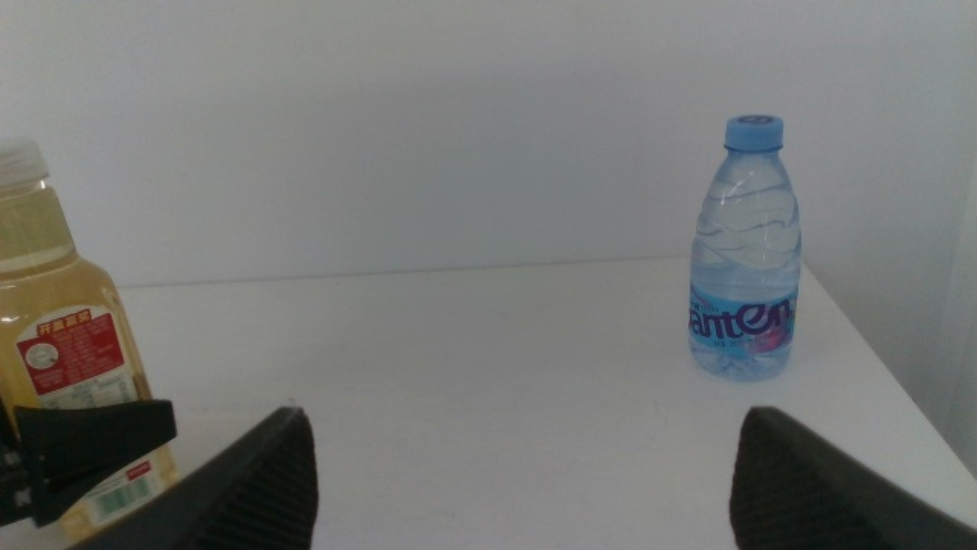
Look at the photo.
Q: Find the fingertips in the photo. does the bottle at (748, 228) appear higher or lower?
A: higher
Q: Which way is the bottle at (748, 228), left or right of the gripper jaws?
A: right
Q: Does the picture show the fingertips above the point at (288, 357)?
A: no
